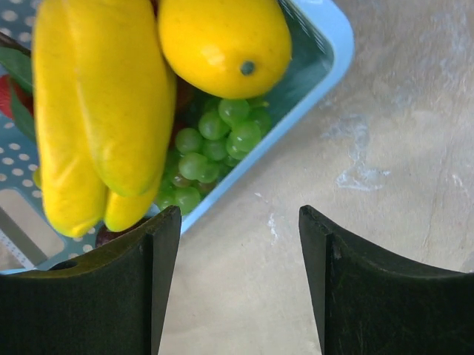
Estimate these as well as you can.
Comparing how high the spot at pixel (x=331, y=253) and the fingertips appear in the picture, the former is lower.
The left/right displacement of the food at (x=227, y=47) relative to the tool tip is 0.6 cm left.
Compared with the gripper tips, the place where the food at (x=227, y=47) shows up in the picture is higher.
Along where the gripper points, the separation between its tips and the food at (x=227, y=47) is 6.2 cm.
